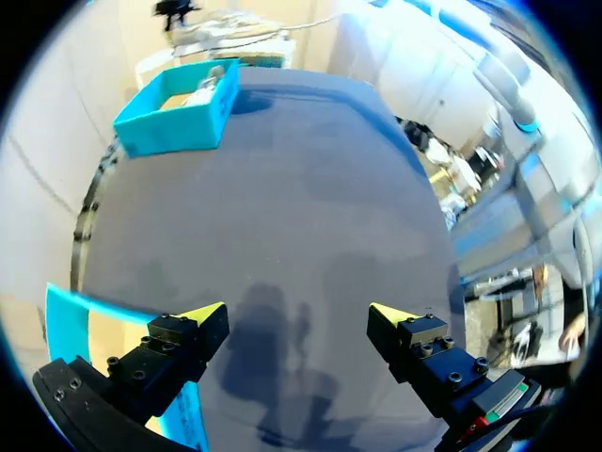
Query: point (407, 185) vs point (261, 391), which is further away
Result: Point (407, 185).
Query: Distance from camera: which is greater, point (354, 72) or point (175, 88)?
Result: Point (354, 72).
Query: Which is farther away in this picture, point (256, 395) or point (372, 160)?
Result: Point (372, 160).
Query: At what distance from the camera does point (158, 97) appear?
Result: 46.2 centimetres.
